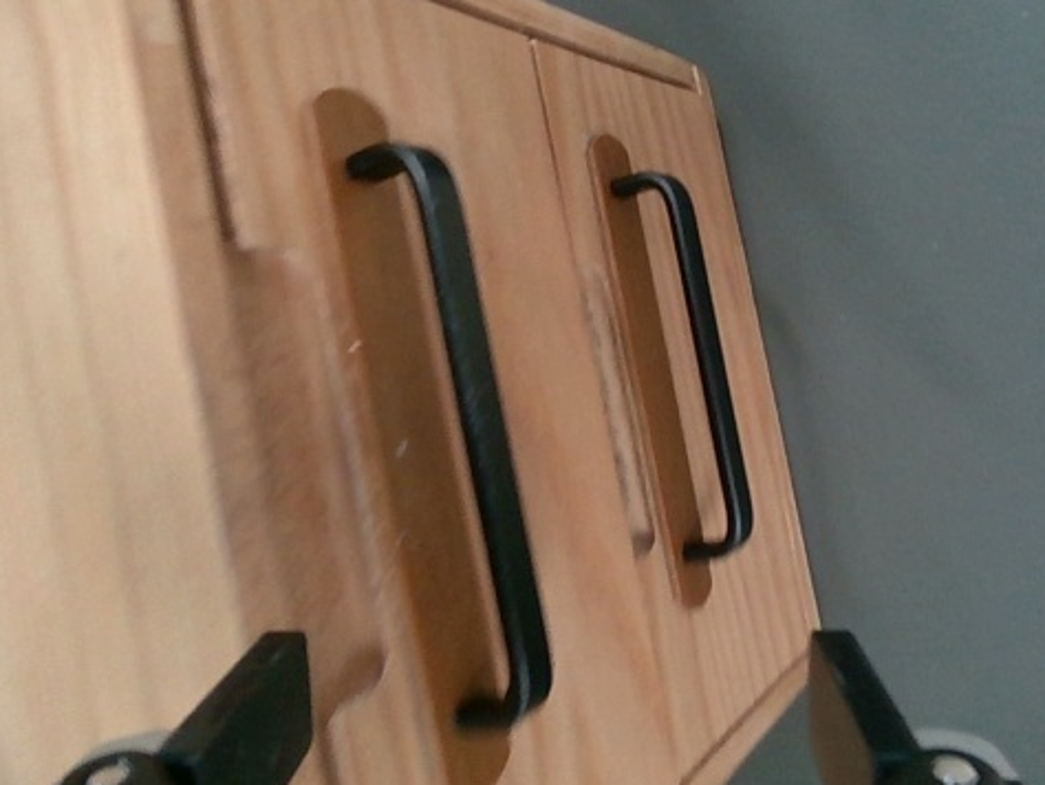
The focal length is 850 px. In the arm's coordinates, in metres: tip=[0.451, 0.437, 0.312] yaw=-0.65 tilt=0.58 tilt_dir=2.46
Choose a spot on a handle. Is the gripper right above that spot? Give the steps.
Handle: pixel (375, 164)
Spot straight below the gripper: (941, 393)
Error right in the image ≈ -0.090 m
Error up in the image ≈ 0.096 m
Image right, in the arm's axes = (cos(yaw), sin(yaw)) = (cos(-0.65), sin(-0.65)) = (0.796, -0.605)
Image up, in the arm's axes = (-sin(yaw), cos(yaw)) = (0.605, 0.796)
Move = error right · image right + error up · image up = -0.090 · (0.796, -0.605) + 0.096 · (0.605, 0.796) = (-0.014, 0.131) m
New position = tip + move = (0.451, 0.437) + (-0.014, 0.131) = (0.437, 0.568) m
Length of the move = √((-0.014)² + 0.131²) = 0.132 m
Lined up (within 0.02 m)? 0.132 ≥ 0.02, so no
